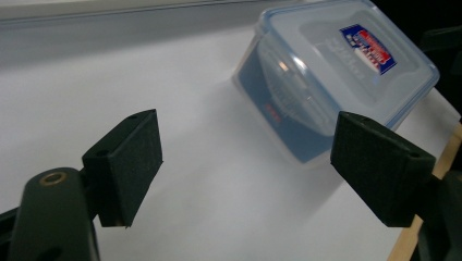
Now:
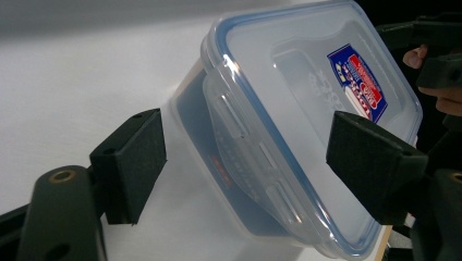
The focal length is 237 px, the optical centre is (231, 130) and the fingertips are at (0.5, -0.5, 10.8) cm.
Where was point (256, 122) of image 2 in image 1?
[292, 61]
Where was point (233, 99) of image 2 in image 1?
[277, 51]
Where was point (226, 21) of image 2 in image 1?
[267, 12]
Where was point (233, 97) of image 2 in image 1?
[277, 50]
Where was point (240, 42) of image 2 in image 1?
[278, 23]
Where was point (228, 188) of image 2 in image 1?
[278, 125]
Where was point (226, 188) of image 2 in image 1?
[277, 126]
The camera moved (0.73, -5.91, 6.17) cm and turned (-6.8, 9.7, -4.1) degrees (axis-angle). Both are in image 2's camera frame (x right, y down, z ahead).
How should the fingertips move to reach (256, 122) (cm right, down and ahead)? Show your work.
Match in image 1: (292, 61)
Lens distortion: small
With the camera's turn undone = (292, 61) rotated by (6.8, -9.7, 4.1) degrees = (258, 35)
Shift in y = 35 − 122 = -87 px
Pixels from centre = 35 − 130 = -95 px
Depth = (focal length × move down − pixels from centre × move ahead) / shift = (237 × (-5.91) − (-95) × 6.17) / (-87) = (-1400.67 − (-586.15)) / (-87) = -814.52 / (-87) = 9.4 cm
Right of the camera = (x − centre x) × depth / focal length = (256 − 231) × 9.4 / 237 = 1.0 cm
Down from the camera = (y − centre y) × depth / focal length = (122 − 130) × 9.4 / 237 = -0.3 cm
Offset = (right, down, depth) − fingertips = (1.0, -0.3, 9.4) − (0.5, -0.5, 10.8) = (0.5, 0.2, -1.4) cm
If I closed now, would that point be between the fingertips? yes
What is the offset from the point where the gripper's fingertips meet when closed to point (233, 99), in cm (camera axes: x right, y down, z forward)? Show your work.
Match in image 1: (277, 51)
Lens distortion: small
With the camera's turn undone = (277, 51) rotated by (6.8, -9.7, 4.1) degrees = (244, 23)
Shift in y = 23 − 99 = -76 px
Pixels from centre = 23 − 130 = -107 px
Depth = (focal length × move down − pixels from centre × move ahead) / shift = (237 × (-5.91) − (-107) × 6.17) / (-76) = (-1400.67 − (-660.19)) / (-76) = -740.48 / (-76) = 9.7 cm
Right of the camera = (x − centre x) × depth / focal length = (233 − 231) × 9.7 / 237 = 0.1 cm
Down from the camera = (y − centre y) × depth / focal length = (99 − 130) × 9.7 / 237 = -1.3 cm
Offset = (right, down, depth) − fingertips = (0.1, -1.3, 9.7) − (0.5, -0.5, 10.8) = (-0.4, -0.8, -1.1) cm
If I closed now, would that point be between the fingertips? maybe
